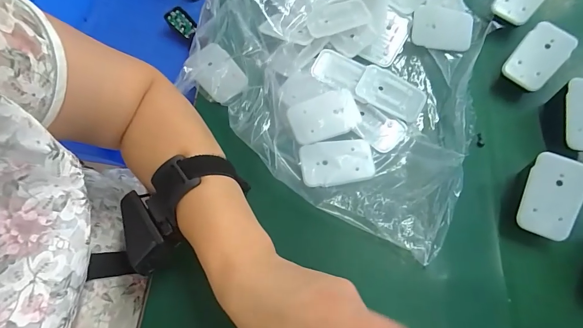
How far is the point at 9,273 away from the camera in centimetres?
19.1

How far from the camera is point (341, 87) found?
1.107 feet

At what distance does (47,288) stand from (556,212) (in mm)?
381

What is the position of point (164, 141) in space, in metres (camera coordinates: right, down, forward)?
(-0.101, -0.018, 0.263)

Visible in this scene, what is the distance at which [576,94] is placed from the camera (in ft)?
1.005

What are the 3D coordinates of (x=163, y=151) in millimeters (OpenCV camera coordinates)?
(-101, -10, 260)

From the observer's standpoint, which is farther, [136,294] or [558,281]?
[136,294]

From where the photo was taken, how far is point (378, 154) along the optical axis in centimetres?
32.2

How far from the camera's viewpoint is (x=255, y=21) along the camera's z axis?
375 mm

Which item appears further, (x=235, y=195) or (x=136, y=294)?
(x=136, y=294)

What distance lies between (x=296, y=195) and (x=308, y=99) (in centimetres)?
10.1

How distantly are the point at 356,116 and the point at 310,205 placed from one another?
0.333 feet

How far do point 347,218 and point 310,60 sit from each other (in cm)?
16.9

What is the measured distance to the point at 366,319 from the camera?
7.05 inches

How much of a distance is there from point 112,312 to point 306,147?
234 millimetres

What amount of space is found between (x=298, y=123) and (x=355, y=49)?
107 millimetres

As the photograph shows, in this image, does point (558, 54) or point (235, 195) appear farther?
point (558, 54)

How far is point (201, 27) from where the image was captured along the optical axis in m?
0.330

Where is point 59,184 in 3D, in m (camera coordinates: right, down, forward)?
(-0.148, 0.013, 0.210)

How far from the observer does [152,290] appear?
0.279 metres

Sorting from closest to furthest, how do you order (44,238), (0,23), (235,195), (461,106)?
(0,23), (44,238), (235,195), (461,106)

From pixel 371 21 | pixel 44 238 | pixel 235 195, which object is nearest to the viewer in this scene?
pixel 44 238

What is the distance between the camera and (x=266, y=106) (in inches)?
13.05
